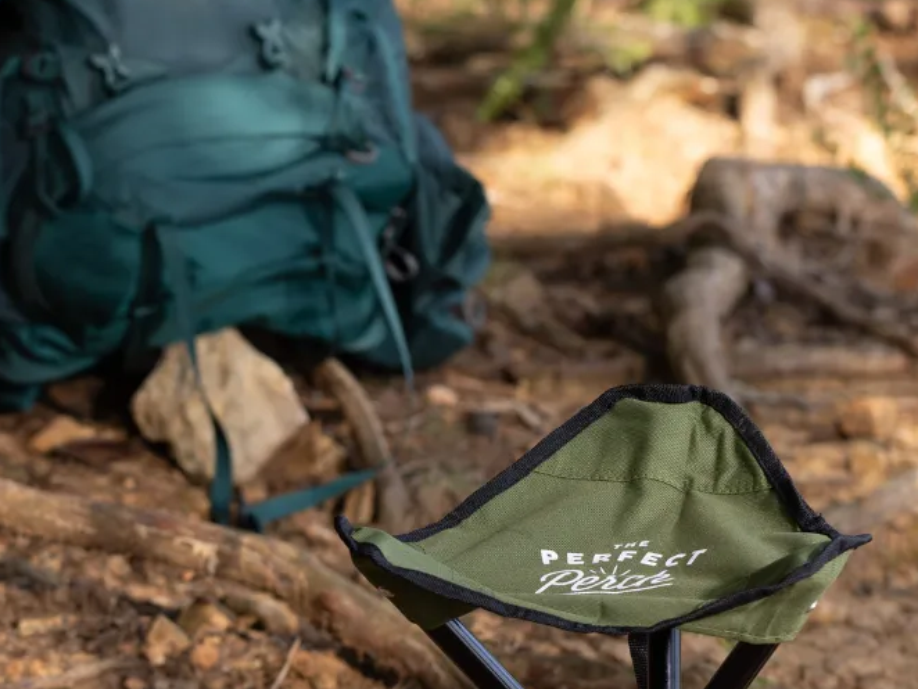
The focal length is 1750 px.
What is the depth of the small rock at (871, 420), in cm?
406.2
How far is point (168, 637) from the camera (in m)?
3.078
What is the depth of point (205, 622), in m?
3.137
